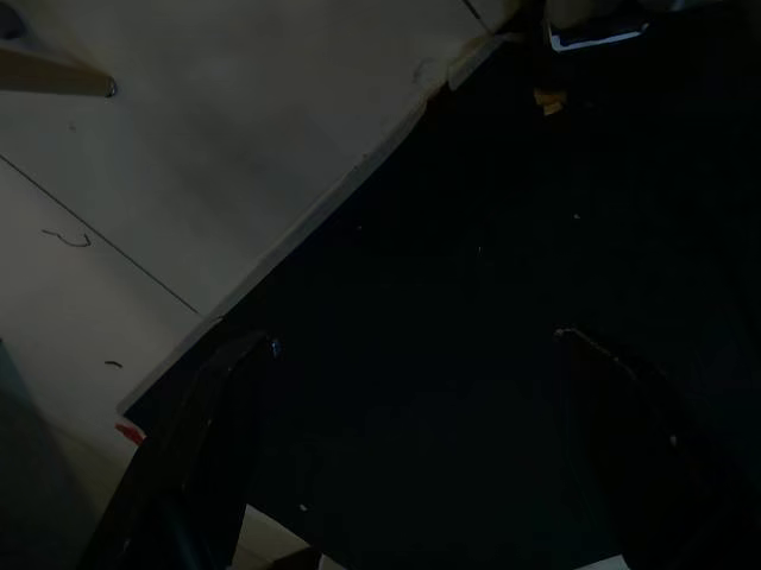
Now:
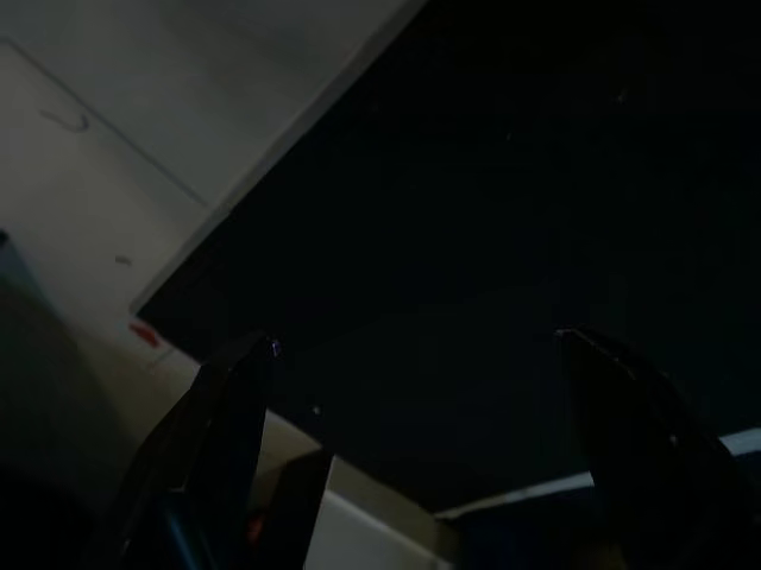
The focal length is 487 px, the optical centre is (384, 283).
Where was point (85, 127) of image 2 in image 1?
[86, 245]
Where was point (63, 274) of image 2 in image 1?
[53, 376]
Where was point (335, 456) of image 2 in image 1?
[323, 555]
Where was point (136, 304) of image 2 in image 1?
[123, 404]
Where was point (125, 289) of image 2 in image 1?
[114, 390]
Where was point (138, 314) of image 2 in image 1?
[125, 414]
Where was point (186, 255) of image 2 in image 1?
[176, 358]
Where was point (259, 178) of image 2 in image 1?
[249, 289]
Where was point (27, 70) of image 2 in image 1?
[39, 197]
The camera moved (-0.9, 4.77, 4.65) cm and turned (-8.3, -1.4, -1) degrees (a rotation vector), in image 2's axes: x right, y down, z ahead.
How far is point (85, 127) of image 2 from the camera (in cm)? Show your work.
In image 1: (86, 245)
Lens distortion: small
With the camera's turn undone = (86, 245) rotated by (8.3, 1.4, 1) degrees = (97, 169)
Disparity in y = 169 - 127 = 42 px
Pixels from centre = 169 - 283 = -114 px
Depth = (focal length * move down - pixels from centre * move ahead) / disparity = (487 * 4.77 - (-114) * 4.65) / 42 = (2322.99 - (-530.1)) / 42 = 2853.09 / 42 = 67.9 cm
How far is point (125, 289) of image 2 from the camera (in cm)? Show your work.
In image 1: (114, 390)
Lens distortion: small
With the camera's turn undone = (114, 390) rotated by (8.3, 1.4, 1) degrees = (133, 313)
Disparity in y = 313 - 289 = 24 px
Pixels from centre = 313 - 283 = 30 px
Depth = (focal length * move down - pixels from centre * move ahead) / disparity = (487 * 4.77 - 30 * 4.65) / 24 = (2322.99 - 139.5) / 24 = 2183.49 / 24 = 91.0 cm
